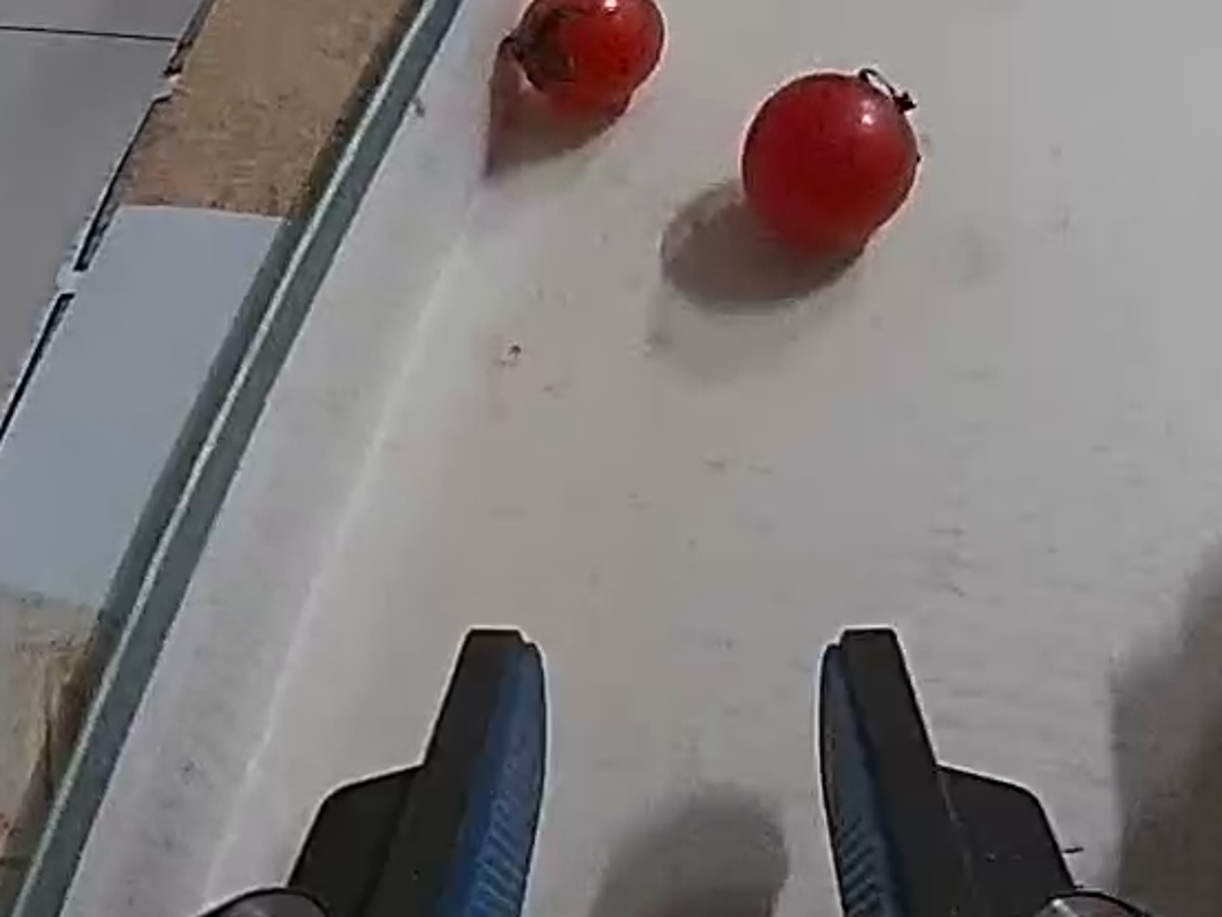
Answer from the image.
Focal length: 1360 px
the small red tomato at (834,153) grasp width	24 millimeters
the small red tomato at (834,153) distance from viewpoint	167 millimeters
